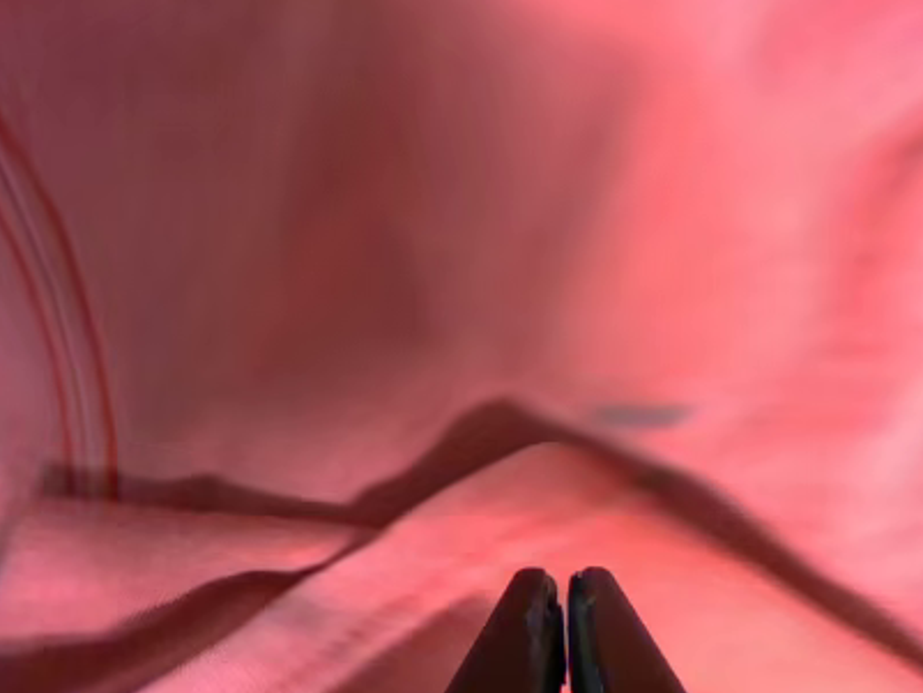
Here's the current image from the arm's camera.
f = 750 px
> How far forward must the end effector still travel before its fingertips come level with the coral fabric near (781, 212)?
0.076 m
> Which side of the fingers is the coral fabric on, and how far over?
0.044 m to the right
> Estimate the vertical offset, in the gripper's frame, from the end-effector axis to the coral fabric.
0.029 m up
